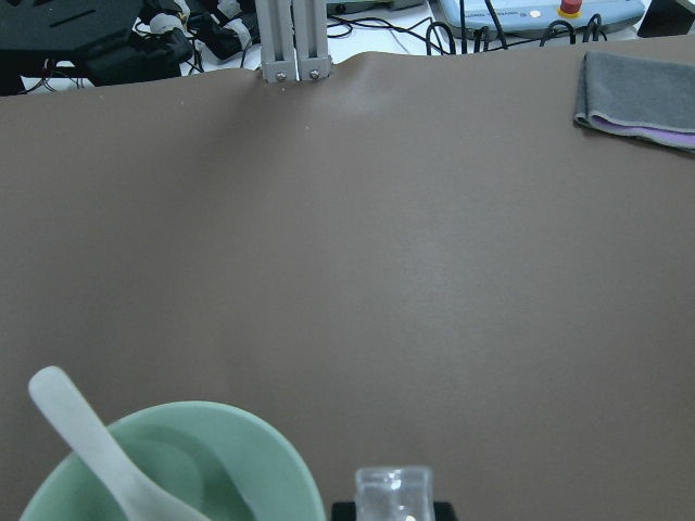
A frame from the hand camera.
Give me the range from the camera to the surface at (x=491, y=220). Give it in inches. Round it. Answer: approximately 15 inches
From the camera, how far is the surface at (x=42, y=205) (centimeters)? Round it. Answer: approximately 41 centimeters
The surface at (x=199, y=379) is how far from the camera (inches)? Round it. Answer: approximately 12 inches
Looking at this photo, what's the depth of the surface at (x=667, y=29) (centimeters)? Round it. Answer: approximately 74 centimeters
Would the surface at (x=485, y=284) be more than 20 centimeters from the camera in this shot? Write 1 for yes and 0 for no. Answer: 1
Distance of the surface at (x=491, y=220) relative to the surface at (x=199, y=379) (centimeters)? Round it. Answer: approximately 24 centimeters
